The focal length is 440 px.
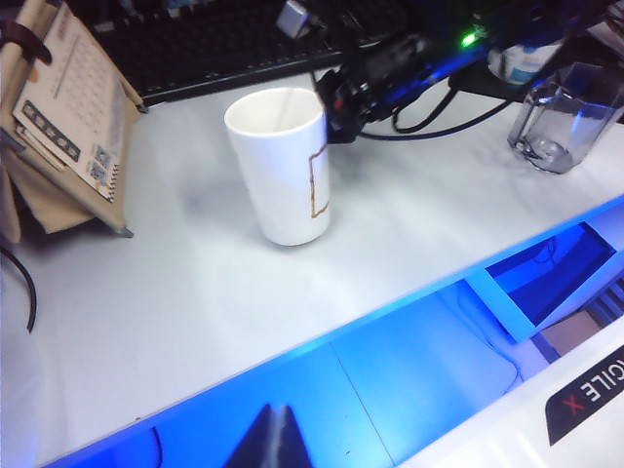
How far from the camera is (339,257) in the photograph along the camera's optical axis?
435mm

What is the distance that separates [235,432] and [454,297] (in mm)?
693

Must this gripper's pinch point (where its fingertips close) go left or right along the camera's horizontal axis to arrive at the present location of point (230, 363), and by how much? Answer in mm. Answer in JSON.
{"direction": "left", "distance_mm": 65}

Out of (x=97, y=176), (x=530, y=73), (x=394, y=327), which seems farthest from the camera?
(x=394, y=327)

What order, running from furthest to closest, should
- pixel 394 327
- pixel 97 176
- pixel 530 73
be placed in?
pixel 394 327, pixel 530 73, pixel 97 176

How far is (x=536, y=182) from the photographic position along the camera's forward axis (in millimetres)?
515

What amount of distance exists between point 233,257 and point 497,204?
29.3cm

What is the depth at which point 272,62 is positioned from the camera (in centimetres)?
57.8

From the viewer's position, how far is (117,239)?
42.9 cm

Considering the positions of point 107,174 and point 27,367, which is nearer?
point 27,367

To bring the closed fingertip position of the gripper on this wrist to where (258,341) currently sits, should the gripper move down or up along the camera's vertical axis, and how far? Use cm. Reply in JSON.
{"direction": "down", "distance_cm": 5.3}

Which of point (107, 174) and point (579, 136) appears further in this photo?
point (579, 136)

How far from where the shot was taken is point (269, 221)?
1.331 feet

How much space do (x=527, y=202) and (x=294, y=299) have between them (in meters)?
0.287

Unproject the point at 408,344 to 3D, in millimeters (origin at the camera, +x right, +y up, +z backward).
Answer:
(235, -293, -1187)

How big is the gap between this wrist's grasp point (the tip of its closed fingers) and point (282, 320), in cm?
30.0

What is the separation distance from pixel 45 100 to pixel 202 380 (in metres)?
0.262

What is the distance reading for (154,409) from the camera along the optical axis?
0.340 meters

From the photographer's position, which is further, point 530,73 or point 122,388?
point 530,73

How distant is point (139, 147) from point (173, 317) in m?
0.222

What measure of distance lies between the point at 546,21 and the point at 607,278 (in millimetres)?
876

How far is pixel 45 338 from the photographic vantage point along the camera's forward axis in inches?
14.43

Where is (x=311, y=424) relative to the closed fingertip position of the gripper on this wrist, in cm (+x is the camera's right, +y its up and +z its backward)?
(-1.1, -40.9, -95.3)

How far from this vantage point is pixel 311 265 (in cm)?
42.7

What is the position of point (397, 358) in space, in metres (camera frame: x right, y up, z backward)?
(0.202, -0.323, -1.162)

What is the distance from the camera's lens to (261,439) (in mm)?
85

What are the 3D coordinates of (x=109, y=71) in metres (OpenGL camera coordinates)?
(-0.225, 0.175, -0.476)
